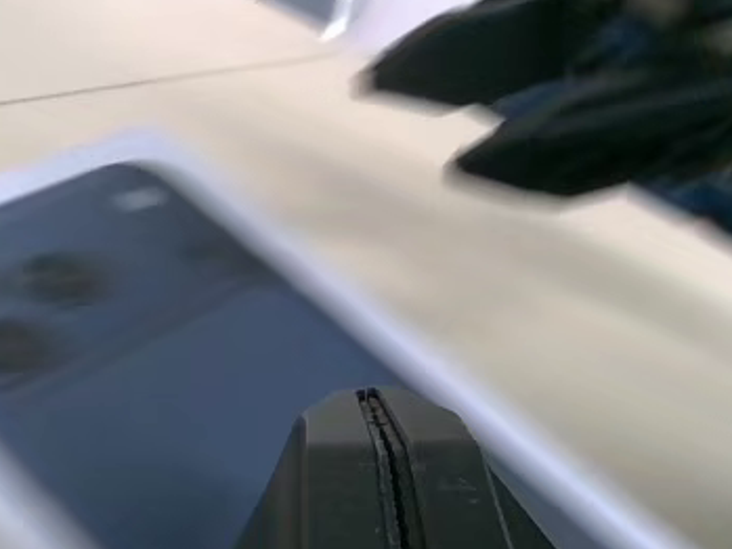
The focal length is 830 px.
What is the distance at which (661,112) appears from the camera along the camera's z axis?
19.9cm

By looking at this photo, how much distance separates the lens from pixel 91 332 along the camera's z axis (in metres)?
0.15

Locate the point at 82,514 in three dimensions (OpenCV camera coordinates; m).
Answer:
(-0.047, 0.040, 0.133)

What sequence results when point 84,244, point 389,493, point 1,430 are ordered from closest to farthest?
point 389,493, point 1,430, point 84,244

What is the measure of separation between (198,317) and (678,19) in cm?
14.4

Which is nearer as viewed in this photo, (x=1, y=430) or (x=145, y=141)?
(x=1, y=430)

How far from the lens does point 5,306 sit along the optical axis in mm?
156

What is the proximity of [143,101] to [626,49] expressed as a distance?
0.652 feet

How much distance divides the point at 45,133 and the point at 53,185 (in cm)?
10.9

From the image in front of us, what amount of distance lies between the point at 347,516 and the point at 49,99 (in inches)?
11.30

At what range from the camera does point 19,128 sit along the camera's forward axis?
0.922ft

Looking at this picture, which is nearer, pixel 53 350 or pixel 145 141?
pixel 53 350

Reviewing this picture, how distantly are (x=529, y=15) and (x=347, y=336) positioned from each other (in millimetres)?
122

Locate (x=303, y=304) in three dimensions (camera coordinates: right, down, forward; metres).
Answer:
(-0.014, 0.007, 0.186)

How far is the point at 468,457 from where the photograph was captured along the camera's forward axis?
0.07m

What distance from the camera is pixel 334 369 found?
170 millimetres

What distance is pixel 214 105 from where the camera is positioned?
374mm

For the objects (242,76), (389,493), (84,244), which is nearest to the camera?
(389,493)

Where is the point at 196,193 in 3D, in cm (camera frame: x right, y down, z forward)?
(-4.2, -2.0, 20.5)

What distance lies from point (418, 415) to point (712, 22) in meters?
0.17

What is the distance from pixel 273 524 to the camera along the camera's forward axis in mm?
67

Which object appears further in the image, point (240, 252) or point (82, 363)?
point (240, 252)

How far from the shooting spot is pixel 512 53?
9.99 inches
